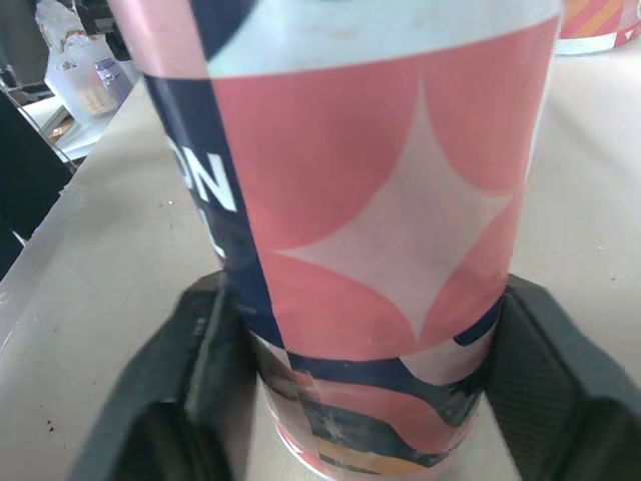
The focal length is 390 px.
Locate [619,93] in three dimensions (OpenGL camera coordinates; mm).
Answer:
(165, 82, -217)

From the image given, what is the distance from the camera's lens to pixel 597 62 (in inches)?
9.72

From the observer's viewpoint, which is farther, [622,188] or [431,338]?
[622,188]

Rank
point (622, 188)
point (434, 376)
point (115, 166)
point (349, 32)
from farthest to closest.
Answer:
point (115, 166), point (622, 188), point (434, 376), point (349, 32)

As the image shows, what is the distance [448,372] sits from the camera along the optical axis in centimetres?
6.6

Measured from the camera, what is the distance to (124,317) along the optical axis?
0.162 metres

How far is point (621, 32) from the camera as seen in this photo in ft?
0.772

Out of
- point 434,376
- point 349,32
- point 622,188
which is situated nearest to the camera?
point 349,32

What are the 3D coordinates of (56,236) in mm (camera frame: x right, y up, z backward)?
(-152, 2, -222)

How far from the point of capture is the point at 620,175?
0.542 ft

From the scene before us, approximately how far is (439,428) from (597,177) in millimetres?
148

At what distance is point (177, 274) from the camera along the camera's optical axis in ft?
0.573

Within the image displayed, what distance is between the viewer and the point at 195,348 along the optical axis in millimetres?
61

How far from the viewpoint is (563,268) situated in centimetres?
13.5

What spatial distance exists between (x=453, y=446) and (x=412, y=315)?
0.135 feet

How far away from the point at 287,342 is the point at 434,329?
0.076 feet

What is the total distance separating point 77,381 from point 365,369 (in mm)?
128

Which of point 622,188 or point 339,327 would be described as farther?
point 622,188

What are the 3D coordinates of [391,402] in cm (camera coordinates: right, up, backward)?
(1.1, -2.7, -6.6)

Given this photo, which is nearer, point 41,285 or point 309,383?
point 309,383

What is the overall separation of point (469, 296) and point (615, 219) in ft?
0.407

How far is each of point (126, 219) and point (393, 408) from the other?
0.202 metres

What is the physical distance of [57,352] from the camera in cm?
15.5
